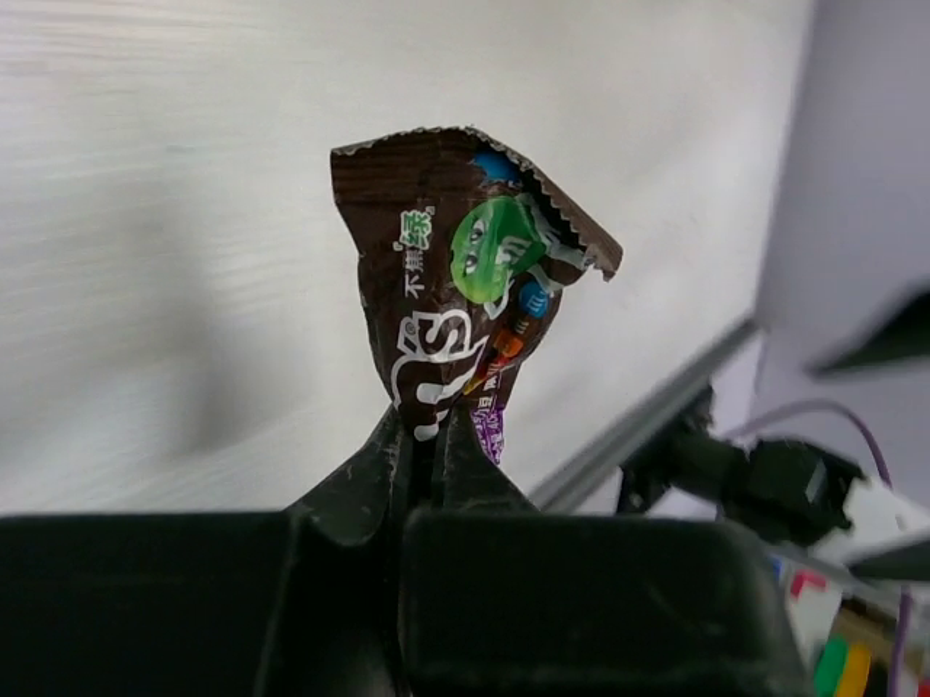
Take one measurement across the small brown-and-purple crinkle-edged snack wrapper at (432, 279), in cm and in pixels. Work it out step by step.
True size ≈ 4.9 cm
Endpoints: (378, 369), (511, 149)
Size in the image = √((511 - 378)² + (369 - 149)²) = 257 px
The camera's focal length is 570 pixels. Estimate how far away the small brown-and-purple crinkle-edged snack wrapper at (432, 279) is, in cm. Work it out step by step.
Distance from the camera = focal length × true size / size in the image = 570 × 4.9 / 257 = 10.9 cm
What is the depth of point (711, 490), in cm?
51.0
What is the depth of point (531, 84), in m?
0.273
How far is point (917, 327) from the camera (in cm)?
20.2
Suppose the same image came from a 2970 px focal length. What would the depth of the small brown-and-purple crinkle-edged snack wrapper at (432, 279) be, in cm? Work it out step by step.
Distance from the camera = focal length × true size / size in the image = 2970 × 4.9 / 257 = 56.6 cm
